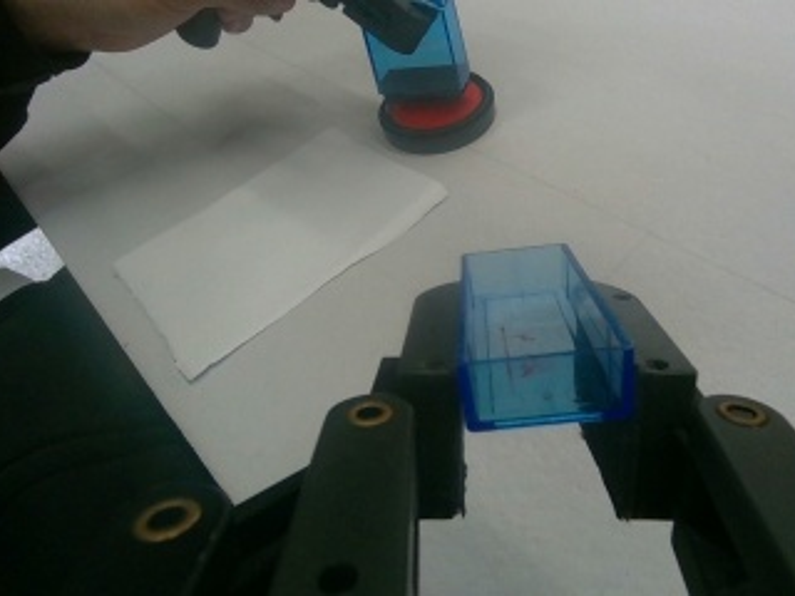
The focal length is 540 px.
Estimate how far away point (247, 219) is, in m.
0.296
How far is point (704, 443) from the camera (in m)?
0.068
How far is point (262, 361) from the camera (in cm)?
23.5
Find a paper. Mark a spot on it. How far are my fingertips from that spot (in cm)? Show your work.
Where the fingertips would meet: at (516, 328), depth ~ 11.2 cm
Paper: at (217, 279), depth ~ 27.1 cm
Forward = object depth - fingertip depth = 27.1 - 11.2 = 15.9 cm
Right of the fingertips ~ -13.8 cm
Down from the fingertips ~ -1.5 cm
Distance = sqrt(forward**2 + right**2 + down**2) = sqrt(15.9**2 + (-13.8)**2 + (-1.5)**2) = 21.1 cm
